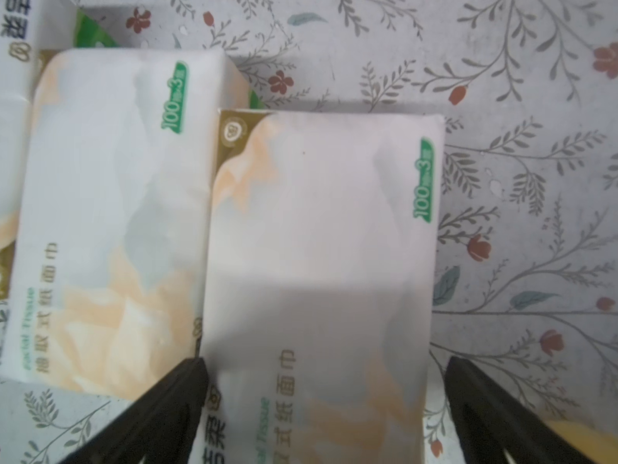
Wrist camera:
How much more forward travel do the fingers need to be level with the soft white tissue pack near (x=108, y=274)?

roughly 1.6 centimetres

